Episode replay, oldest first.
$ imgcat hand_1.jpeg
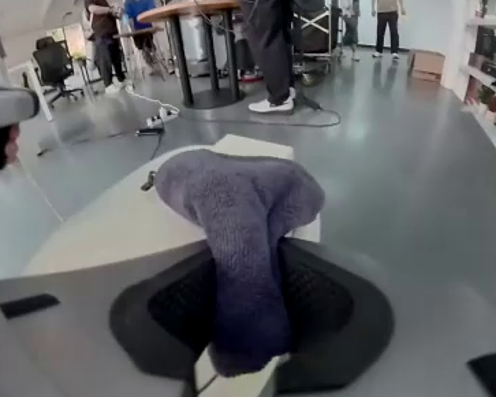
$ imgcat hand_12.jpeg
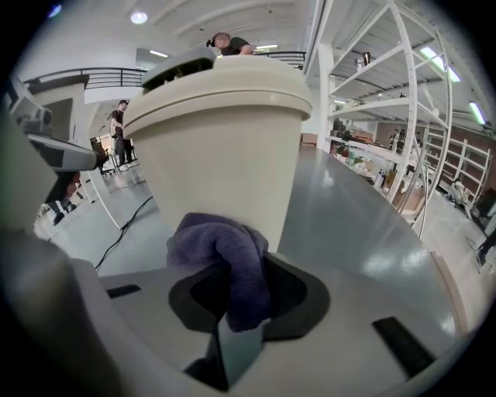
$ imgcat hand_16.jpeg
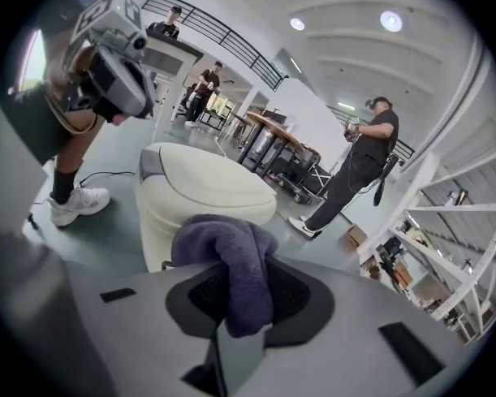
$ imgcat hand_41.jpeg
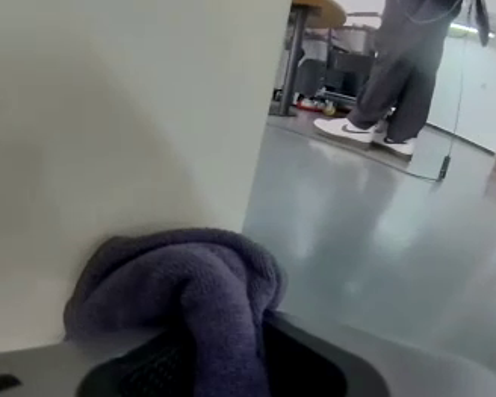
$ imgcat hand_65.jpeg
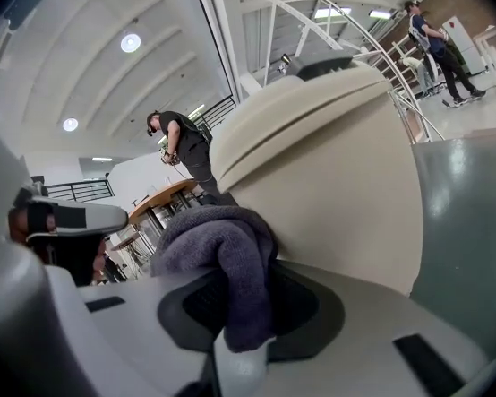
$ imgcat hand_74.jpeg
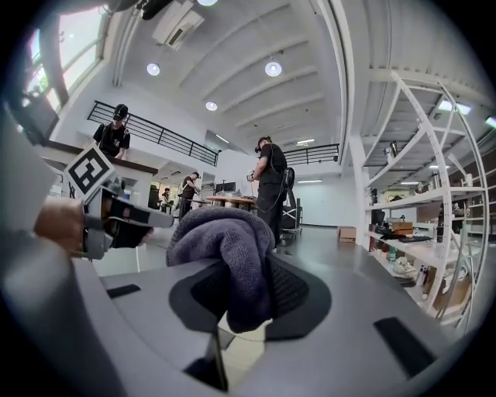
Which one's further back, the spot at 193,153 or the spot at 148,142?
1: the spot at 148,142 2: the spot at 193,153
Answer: 2
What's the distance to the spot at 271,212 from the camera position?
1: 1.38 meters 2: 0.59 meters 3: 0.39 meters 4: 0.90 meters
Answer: 1
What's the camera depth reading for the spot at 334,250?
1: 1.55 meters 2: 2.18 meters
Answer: 1
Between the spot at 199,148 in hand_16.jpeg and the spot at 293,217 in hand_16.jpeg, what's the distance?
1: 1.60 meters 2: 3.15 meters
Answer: 1
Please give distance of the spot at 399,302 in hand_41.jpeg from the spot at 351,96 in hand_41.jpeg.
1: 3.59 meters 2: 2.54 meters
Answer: 2
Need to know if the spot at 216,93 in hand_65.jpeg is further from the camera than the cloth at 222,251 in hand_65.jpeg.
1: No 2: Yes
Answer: 2
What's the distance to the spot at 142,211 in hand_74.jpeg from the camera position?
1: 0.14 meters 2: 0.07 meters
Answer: 1
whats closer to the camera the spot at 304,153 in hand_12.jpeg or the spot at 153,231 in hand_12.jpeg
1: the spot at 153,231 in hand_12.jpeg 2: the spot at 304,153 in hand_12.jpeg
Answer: 1
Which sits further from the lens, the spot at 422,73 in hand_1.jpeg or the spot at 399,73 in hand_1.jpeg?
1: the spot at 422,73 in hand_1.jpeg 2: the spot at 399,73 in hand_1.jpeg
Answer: 2
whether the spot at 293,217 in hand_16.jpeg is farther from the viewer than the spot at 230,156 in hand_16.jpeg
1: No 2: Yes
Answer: 1
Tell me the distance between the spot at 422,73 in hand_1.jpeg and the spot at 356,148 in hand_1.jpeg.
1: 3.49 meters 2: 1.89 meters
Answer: 2
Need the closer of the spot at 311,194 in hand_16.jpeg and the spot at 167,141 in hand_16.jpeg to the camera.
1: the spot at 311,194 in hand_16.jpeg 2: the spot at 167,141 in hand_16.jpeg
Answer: 2
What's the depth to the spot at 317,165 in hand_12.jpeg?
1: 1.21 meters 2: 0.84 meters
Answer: 1
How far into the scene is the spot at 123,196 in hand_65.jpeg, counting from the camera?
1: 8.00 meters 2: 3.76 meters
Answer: 2
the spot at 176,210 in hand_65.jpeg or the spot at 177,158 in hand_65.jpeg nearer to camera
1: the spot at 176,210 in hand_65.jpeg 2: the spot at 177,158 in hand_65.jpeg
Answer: 2
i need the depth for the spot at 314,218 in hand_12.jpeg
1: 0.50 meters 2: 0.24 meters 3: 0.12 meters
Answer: 1
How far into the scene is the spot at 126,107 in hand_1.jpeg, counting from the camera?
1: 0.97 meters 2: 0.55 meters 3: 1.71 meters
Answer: 3
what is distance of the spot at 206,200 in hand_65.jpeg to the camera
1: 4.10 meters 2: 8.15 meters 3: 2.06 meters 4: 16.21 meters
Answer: 3
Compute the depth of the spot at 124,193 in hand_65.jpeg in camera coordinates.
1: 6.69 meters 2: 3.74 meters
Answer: 2
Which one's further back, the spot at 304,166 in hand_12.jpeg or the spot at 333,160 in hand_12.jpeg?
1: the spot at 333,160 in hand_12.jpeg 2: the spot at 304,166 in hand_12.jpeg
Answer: 1
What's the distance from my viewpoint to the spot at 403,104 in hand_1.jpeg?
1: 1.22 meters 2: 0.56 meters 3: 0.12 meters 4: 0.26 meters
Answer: 1
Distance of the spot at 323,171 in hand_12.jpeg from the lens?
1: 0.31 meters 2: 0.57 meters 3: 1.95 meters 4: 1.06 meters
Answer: 4
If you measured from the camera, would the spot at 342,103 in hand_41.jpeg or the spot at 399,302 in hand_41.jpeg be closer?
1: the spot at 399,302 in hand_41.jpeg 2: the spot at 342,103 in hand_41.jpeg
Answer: 1
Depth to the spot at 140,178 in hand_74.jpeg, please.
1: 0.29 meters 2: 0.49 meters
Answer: 2
